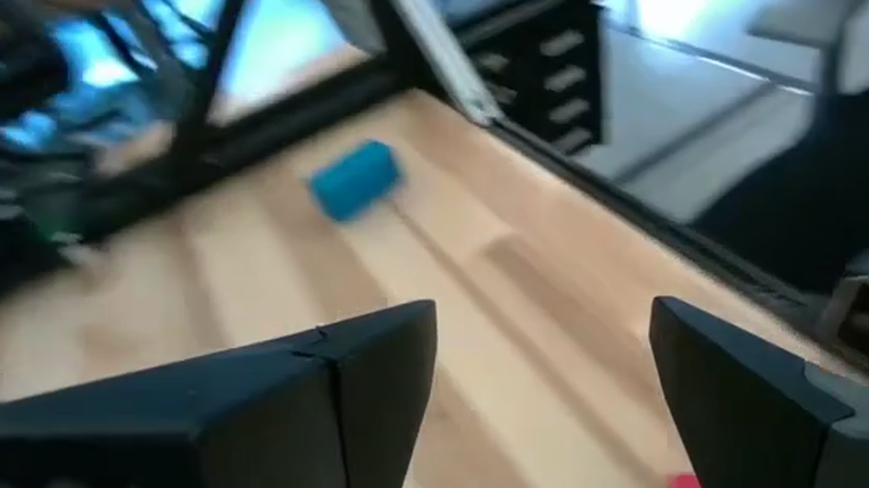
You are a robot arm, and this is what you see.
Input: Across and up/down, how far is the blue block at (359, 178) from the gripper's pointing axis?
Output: 10.7 cm left and 3.4 cm down
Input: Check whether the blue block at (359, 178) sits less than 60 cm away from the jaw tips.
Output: yes
